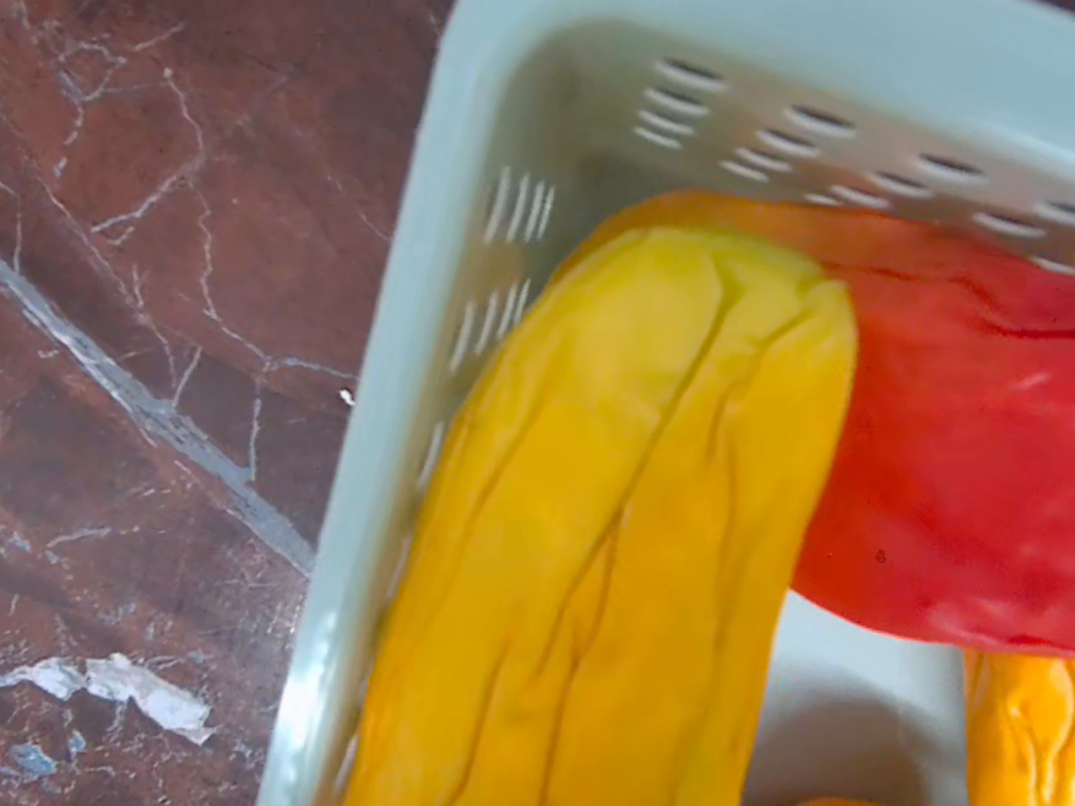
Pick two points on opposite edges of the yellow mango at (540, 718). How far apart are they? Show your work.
Physical size ≈ 4.2 cm
Opposite edges: (371, 674), (743, 772)
Size in pixels = √((743 - 371)² + (772 - 674)²) = 385 px
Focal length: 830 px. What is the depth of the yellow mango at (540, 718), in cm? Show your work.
Depth = focal length · physical size / size in pixels = 830 · 4.2 / 385 = 9.1 cm
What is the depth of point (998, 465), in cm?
9.3
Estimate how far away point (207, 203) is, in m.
0.165
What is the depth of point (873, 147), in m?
0.088
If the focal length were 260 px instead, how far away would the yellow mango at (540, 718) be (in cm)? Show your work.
Depth = focal length · physical size / size in pixels = 260 · 4.2 / 385 = 2.8 cm
